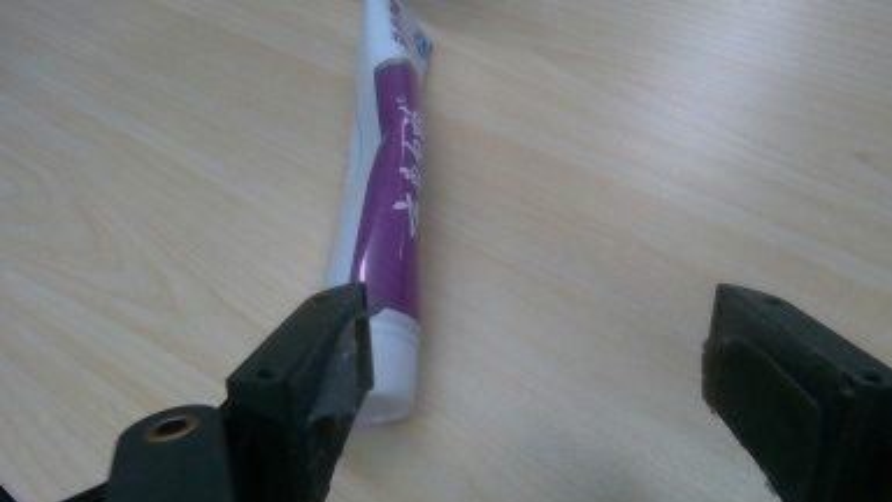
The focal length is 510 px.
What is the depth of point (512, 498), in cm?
13.6
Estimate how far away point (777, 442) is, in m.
0.076
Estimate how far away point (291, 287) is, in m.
0.175
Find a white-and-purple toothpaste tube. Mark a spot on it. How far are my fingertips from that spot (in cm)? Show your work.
Where the fingertips would meet: at (531, 308), depth ≈ 11.2 cm
White-and-purple toothpaste tube: at (375, 249), depth ≈ 14.3 cm
Forward = object depth - fingertip depth = 14.3 - 11.2 = 3.1 cm
Right of the fingertips ≈ -4.2 cm
Down from the fingertips ≈ -1.5 cm
Total distance = √(forward² + right² + down²) = √(3.1² + (-4.2)² + (-1.5)²) = 5.4 cm
